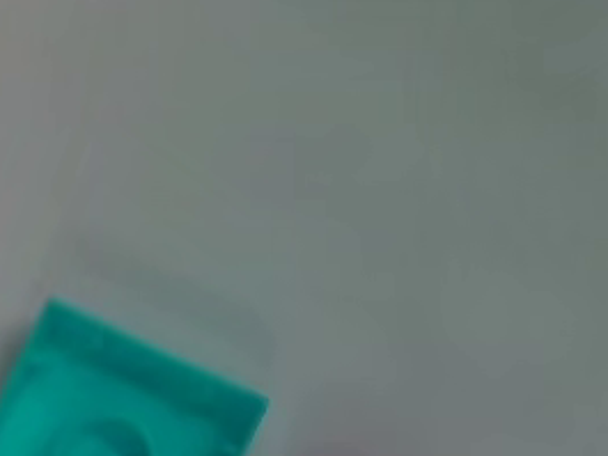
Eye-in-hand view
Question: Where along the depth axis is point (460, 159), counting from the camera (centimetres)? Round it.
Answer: 20 cm

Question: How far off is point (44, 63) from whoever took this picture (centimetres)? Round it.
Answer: 20 cm

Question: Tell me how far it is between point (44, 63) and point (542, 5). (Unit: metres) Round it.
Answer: 0.07 m

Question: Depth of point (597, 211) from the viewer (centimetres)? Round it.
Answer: 20 cm

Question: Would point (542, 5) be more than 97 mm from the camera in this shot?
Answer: yes

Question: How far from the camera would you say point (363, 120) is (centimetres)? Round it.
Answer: 20 cm

